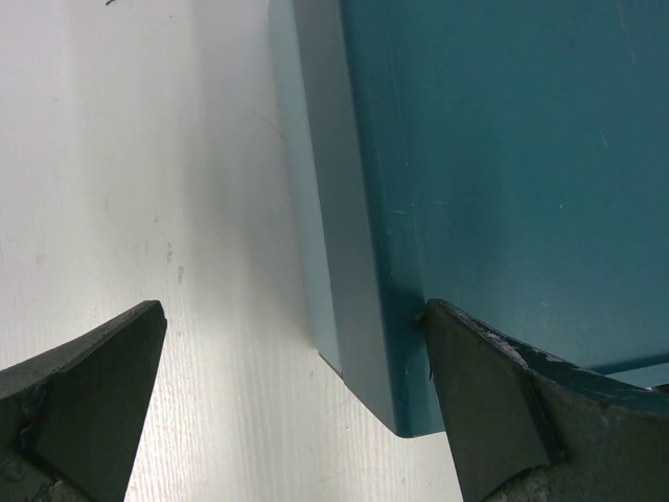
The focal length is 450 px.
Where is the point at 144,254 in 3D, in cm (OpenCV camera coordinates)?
(-12.4, 0.2, 28.4)

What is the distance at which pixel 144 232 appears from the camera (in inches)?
11.19

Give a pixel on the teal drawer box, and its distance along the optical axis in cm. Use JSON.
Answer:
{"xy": [529, 178], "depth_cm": 17.0}

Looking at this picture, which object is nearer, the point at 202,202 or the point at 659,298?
the point at 659,298

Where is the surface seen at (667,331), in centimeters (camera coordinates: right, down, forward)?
(12.4, 3.0, 17.8)

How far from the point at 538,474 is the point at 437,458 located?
272mm

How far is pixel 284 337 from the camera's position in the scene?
0.304m

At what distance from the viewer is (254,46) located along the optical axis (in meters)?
0.303

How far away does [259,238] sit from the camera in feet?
0.989

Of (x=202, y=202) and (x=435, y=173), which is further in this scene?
(x=202, y=202)

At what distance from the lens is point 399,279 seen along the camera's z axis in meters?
0.146

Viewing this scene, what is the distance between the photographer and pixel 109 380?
101 millimetres

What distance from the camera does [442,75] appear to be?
0.163 meters

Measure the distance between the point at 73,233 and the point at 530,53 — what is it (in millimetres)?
266

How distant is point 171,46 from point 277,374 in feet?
0.755

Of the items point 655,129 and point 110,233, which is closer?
point 655,129

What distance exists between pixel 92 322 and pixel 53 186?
90 mm

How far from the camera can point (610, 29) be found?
0.592 ft
